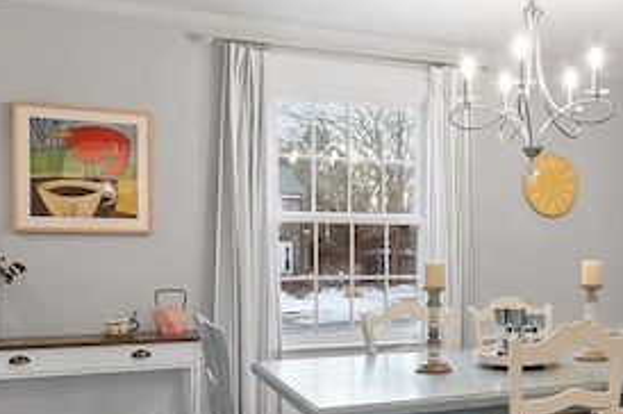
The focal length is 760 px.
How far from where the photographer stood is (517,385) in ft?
7.30

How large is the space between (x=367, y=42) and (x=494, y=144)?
101 centimetres

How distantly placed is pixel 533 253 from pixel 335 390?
2612mm

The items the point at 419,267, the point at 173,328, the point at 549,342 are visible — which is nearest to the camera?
the point at 549,342

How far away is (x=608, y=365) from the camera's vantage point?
2.81m

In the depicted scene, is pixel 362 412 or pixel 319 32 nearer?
pixel 362 412

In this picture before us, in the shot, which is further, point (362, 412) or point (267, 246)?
point (267, 246)

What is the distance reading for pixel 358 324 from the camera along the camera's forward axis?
4512 millimetres

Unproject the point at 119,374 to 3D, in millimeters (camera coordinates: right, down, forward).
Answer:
(-940, 852, 4063)

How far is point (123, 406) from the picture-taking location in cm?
409

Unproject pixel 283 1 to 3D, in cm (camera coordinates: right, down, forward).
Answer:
(-12, -102, 399)

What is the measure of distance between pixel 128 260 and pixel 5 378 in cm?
81

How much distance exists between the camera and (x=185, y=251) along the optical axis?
4217 millimetres

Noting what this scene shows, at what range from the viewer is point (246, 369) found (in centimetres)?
410

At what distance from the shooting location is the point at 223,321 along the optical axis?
13.7 feet

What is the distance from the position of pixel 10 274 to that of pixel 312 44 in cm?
194

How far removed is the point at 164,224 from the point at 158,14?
1.07 metres

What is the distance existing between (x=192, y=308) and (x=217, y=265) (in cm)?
26

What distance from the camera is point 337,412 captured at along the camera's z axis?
7.28 feet

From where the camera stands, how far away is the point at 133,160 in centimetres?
417

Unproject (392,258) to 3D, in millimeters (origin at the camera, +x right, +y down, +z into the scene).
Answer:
(496, 312, 4612)

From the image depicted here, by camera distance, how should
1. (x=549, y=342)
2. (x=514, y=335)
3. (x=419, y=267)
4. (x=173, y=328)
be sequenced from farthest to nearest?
(x=419, y=267)
(x=173, y=328)
(x=514, y=335)
(x=549, y=342)

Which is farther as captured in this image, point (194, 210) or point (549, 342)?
point (194, 210)
